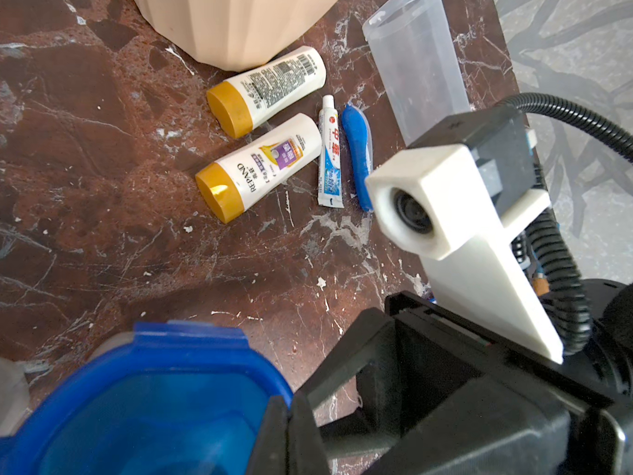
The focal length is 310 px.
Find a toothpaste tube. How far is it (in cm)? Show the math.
Pixel: (331, 173)
Edges: (324, 96), (331, 206)
Apparent size = √((331 - 324)² + (206 - 96)²) = 110 px
Physical size ≈ 10.6 cm
Depth = focal length · physical size / apparent size = 310 · 10.6 / 110 = 29.9 cm
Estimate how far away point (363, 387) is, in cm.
15.5
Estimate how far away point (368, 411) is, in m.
0.156
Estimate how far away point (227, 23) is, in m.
0.210
